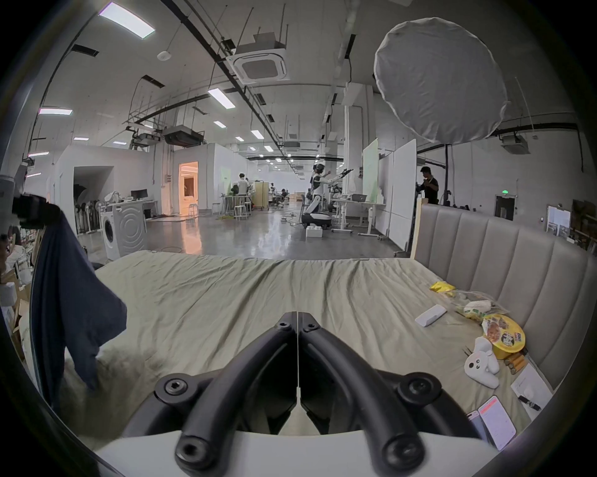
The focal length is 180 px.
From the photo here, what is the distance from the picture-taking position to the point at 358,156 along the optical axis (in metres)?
5.23

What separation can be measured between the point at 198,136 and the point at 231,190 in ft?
9.66

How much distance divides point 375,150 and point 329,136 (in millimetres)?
3898

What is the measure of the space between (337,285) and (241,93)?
199.85 inches

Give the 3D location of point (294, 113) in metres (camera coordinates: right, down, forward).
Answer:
(-0.155, -5.199, 6.163)

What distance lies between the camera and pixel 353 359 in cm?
6.0

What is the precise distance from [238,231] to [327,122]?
5.65 metres

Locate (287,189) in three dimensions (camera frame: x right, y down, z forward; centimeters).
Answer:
(-45.8, -203.0, 704.5)

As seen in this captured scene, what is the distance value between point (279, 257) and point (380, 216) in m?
2.56

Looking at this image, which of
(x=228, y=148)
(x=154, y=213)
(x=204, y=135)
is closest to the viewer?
(x=154, y=213)

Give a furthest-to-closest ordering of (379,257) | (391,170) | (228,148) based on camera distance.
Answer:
1. (228,148)
2. (391,170)
3. (379,257)

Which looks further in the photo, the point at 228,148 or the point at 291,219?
the point at 228,148

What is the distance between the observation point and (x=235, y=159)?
6994 mm

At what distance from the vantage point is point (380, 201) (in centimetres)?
337.6

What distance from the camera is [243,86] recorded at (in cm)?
347.1

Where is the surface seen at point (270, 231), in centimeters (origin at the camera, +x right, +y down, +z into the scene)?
(-64.6, -15.8, 399.5)

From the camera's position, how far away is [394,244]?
303.6cm

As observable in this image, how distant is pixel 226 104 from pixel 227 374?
5.50 m

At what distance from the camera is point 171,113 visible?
15.111 ft

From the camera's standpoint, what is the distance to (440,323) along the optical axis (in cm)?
40.3

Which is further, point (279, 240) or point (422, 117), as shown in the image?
point (279, 240)

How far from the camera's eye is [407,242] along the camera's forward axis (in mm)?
2337
